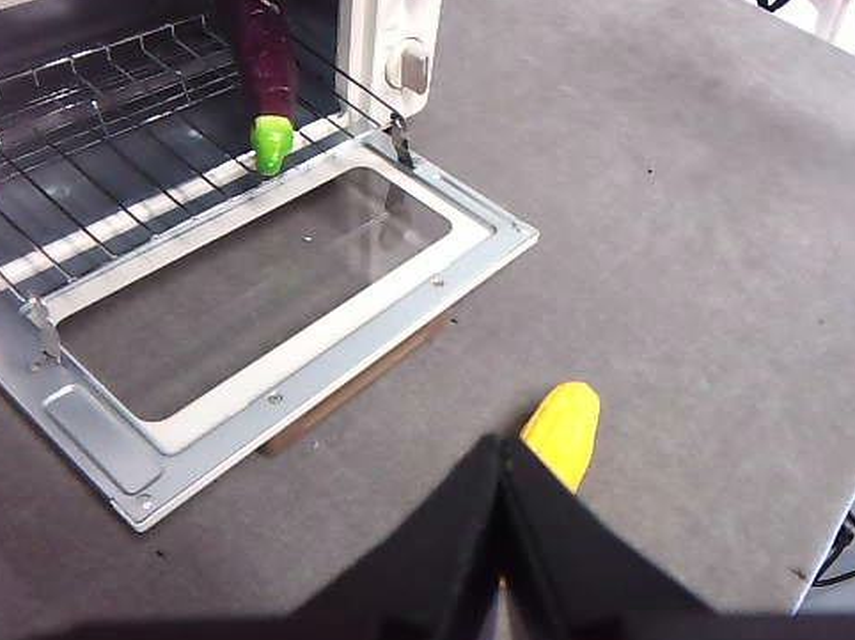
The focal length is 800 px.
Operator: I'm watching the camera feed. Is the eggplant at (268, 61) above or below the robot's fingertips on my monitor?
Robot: Above
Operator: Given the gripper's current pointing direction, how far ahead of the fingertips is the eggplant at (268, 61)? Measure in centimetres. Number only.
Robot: 40.4
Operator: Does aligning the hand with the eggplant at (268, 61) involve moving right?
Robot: No
